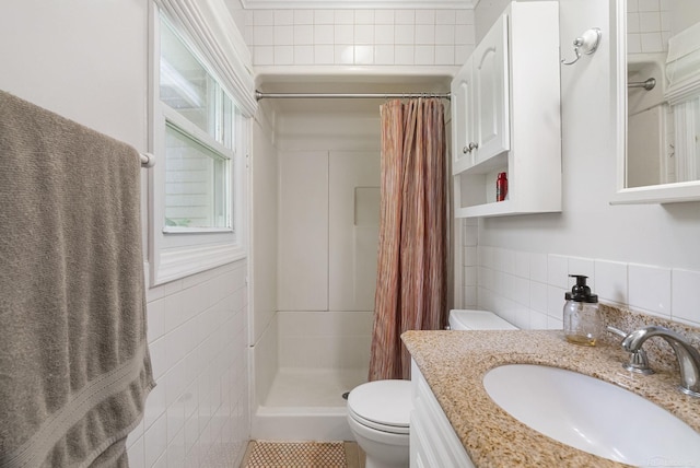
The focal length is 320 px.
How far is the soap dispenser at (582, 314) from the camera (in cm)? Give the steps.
Endpoints: (583, 275), (583, 345)
True size: about 18.5 cm
Apparent size = 345 - 275 = 70 px
Distance from the camera = focal length * true size / apparent size = 320 * 18.5 / 70 = 84.6 cm
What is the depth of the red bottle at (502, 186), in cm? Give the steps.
Endpoints: (501, 171), (501, 201)
True size: about 12.2 cm
Apparent size = 201 - 171 = 30 px
Distance from the camera = focal length * true size / apparent size = 320 * 12.2 / 30 = 130.1 cm
